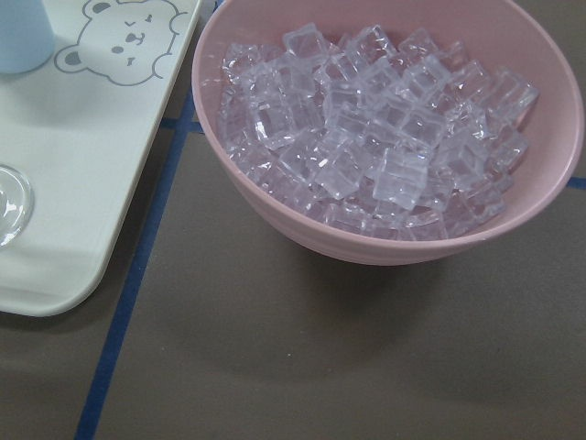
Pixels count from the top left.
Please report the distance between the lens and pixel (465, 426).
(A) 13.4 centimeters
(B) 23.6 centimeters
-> (B) 23.6 centimeters
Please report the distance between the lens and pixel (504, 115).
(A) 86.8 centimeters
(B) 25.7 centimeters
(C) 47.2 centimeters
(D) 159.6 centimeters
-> (B) 25.7 centimeters
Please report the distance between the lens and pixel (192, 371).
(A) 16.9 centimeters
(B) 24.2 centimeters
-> (B) 24.2 centimeters
